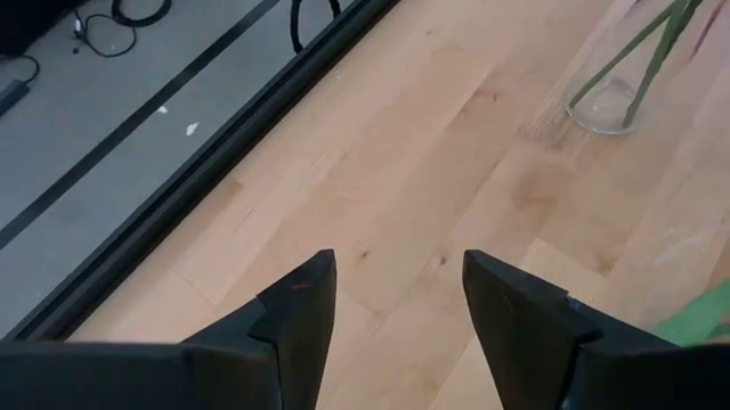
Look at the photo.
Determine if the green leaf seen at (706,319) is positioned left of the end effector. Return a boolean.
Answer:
False
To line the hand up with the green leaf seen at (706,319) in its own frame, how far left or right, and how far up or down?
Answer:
0.169 metres right and 0.066 metres down
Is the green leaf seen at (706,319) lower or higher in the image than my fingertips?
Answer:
Lower
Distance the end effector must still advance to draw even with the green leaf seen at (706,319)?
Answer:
0.067 metres
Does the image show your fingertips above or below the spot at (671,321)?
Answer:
Above
